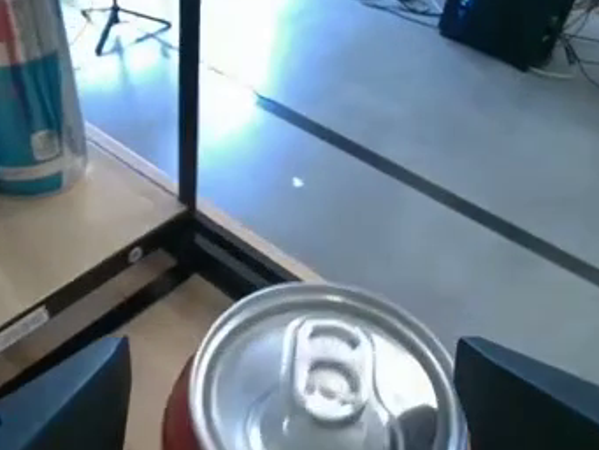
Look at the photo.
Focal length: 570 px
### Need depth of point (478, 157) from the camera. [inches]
80.9 inches

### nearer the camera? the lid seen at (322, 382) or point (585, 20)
the lid seen at (322, 382)

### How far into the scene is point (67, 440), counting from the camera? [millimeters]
70 millimeters

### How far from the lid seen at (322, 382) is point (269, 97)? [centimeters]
215.6 centimeters

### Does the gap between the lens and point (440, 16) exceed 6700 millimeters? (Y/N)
N

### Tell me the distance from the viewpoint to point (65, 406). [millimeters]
70 millimeters

